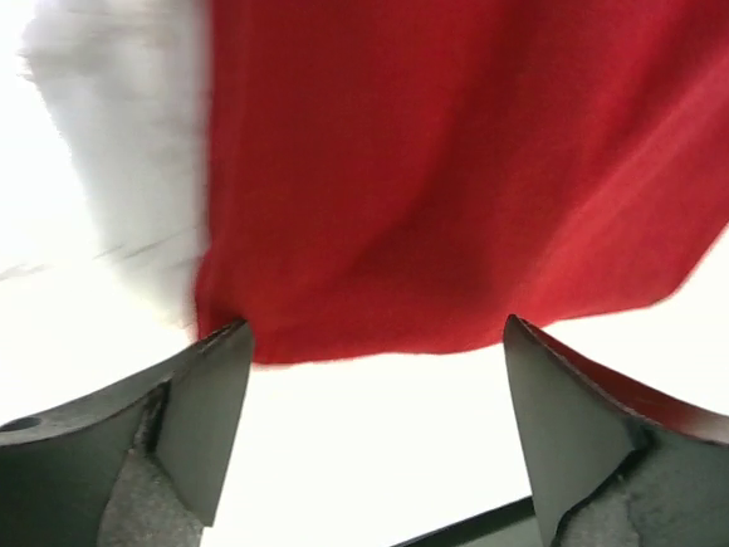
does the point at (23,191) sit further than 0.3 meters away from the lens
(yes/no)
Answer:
no
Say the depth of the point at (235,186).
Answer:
About 14.3 centimeters.
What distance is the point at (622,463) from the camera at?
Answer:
Roughly 7.6 centimeters.
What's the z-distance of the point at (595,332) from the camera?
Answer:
Around 27.7 centimeters.
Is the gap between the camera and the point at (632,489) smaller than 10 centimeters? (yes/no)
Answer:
yes
